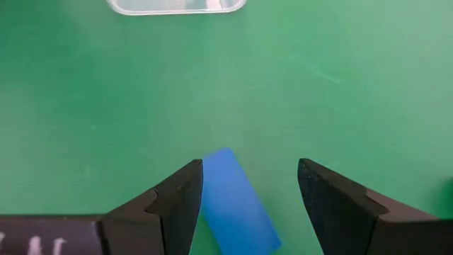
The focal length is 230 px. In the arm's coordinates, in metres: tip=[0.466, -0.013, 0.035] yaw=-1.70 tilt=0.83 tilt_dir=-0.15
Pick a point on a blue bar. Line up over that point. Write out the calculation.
Blue bar: at (237, 202)
Where the gripper would land: (245, 179)
Error right in the picture ≈ -0.004 m
Error up in the picture ≈ -0.014 m
Picture right, in the arm's axes = (cos(yaw), sin(yaw)) = (cos(-1.70), sin(-1.70)) = (-0.129, -0.992)
Picture up, in the arm's axes = (-sin(yaw), cos(yaw)) = (0.992, -0.129)
Move = error right · picture right + error up · picture up = -0.004 · (-0.129, -0.992) + (-0.014) · (0.992, -0.129) = (-0.013, 0.006) m
Target = tip + move = (0.466, -0.013) + (-0.013, 0.006) = (0.453, -0.007) m
Length of the move = √((-0.013)² + 0.006²) = 0.014 m
Lined up before the move (within 0.02 m)? 0.014 < 0.02, so yes
